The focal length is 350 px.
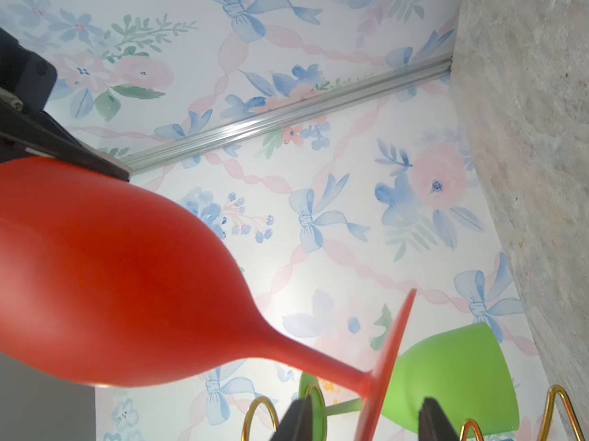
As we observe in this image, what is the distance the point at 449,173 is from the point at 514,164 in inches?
9.70

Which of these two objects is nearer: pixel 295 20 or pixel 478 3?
pixel 478 3

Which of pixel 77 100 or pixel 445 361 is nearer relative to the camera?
pixel 445 361

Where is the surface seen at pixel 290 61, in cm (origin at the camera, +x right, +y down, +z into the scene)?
(-0.2, -30.0, 71.3)

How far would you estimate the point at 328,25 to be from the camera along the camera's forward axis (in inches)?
25.01

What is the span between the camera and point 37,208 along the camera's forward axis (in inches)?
5.76

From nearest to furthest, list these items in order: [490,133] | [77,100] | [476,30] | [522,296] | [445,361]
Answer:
[445,361] < [476,30] < [490,133] < [522,296] < [77,100]

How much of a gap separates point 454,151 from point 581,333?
1.411ft

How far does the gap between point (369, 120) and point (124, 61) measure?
481 millimetres

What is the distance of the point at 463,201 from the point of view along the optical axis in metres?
0.681

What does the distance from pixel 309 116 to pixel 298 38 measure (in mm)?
207

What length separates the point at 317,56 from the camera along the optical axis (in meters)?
0.706

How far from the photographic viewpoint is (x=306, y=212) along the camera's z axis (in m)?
0.808

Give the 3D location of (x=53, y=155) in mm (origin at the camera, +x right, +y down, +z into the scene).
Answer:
(-104, -28, 182)

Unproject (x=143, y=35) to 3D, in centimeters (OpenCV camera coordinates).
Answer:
(-23.8, -28.7, 63.3)

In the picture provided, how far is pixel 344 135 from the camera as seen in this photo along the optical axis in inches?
32.02

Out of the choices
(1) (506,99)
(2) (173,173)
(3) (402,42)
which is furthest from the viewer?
(2) (173,173)

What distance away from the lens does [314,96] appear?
2.681ft

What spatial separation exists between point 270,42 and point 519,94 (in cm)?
45.1

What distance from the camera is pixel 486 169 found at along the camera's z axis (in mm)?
590

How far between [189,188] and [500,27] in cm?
75.0

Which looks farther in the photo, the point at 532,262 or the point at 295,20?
the point at 295,20

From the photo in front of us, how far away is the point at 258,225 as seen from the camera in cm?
84.4
